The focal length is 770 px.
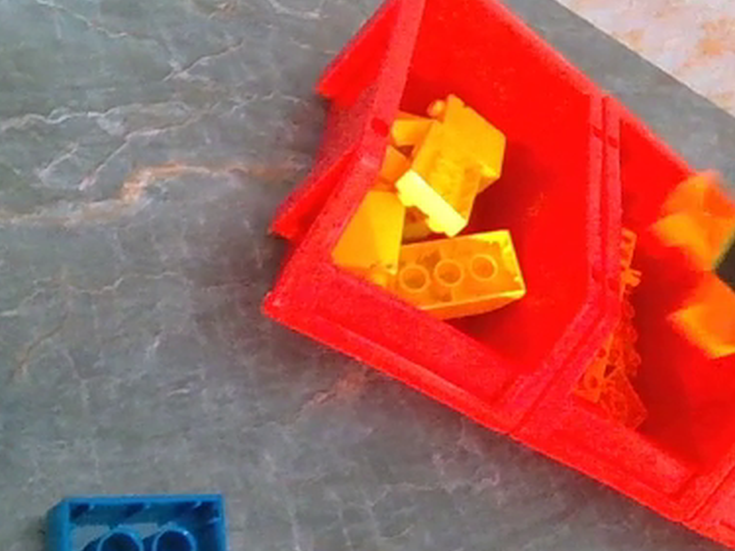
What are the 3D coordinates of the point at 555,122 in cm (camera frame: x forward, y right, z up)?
(39.6, 9.6, 7.8)

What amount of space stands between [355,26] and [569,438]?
0.808ft

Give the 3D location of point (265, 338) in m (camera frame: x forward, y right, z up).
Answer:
(0.307, -0.040, -0.025)

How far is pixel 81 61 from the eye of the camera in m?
0.316

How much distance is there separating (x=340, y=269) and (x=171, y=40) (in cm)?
14.1

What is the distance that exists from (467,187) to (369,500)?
141mm

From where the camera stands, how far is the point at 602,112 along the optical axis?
0.385 m

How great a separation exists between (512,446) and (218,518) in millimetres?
166

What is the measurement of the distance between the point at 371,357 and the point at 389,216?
0.058 metres

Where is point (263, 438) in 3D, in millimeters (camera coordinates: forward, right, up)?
(287, -38, -61)

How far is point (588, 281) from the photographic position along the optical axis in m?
0.314

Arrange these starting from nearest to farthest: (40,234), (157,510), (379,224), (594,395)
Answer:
(157,510) < (40,234) < (379,224) < (594,395)

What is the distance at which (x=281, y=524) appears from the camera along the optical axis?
0.902 feet

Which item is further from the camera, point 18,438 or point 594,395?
point 594,395

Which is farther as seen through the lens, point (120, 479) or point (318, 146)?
point (318, 146)

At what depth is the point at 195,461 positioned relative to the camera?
0.878ft

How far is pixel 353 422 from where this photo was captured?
12.31 inches

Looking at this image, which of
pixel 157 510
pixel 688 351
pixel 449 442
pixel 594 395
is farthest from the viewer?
pixel 688 351

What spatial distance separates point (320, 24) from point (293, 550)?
26.7cm

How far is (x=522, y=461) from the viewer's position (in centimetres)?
35.8

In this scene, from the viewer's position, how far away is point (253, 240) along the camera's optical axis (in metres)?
0.326

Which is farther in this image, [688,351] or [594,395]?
[688,351]

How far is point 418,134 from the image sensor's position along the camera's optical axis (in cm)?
35.8
